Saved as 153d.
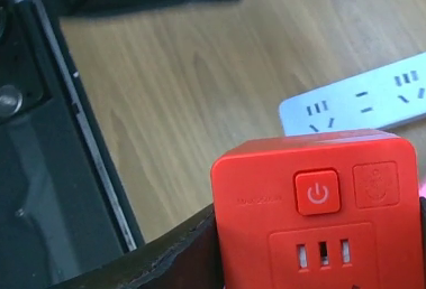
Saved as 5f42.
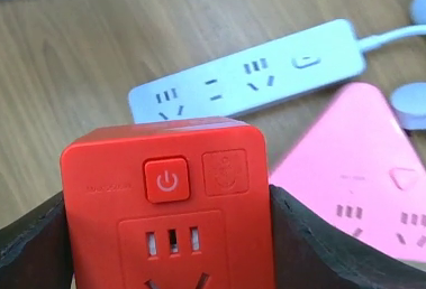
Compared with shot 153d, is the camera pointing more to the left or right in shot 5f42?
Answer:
right
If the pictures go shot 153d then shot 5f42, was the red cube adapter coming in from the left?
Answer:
no
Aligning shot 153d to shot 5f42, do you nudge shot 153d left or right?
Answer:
left
